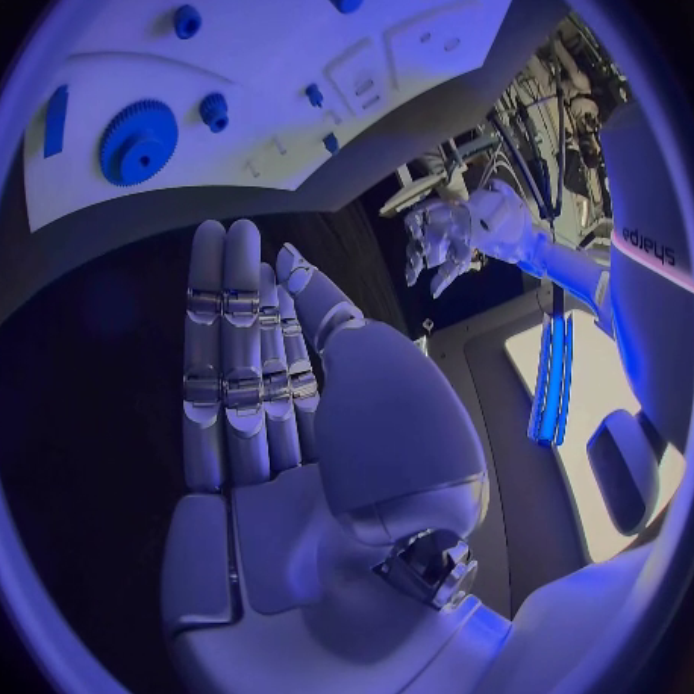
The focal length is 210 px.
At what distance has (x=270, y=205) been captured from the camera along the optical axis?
0.356 metres

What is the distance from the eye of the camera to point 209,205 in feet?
0.716

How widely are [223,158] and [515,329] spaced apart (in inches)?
110.58

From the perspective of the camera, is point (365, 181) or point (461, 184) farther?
point (461, 184)

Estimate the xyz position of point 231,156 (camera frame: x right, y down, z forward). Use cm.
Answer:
(-12.2, -16.4, 16.0)

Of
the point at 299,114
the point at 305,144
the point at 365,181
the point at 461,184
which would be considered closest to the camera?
the point at 299,114

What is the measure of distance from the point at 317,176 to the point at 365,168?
0.179m

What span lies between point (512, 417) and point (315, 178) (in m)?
1.911

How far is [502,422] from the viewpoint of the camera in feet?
4.588

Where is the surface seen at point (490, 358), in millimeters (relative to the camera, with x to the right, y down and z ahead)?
(1579, 106, 1954)

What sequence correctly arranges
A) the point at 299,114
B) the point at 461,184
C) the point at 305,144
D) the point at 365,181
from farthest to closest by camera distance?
the point at 461,184
the point at 365,181
the point at 305,144
the point at 299,114

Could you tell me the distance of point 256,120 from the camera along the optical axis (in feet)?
0.454

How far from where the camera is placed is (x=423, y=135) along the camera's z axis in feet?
1.276

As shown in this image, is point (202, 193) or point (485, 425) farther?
point (485, 425)

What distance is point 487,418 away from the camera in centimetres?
151.8

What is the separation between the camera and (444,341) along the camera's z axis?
2.645 m

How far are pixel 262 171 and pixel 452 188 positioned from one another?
1.658 meters

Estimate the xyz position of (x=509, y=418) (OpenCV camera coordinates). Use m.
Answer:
(1.362, 0.482, 1.370)

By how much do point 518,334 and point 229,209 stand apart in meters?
2.747

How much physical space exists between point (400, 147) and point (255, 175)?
390 mm

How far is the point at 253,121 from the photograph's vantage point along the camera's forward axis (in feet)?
0.452

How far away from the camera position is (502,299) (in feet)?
8.050
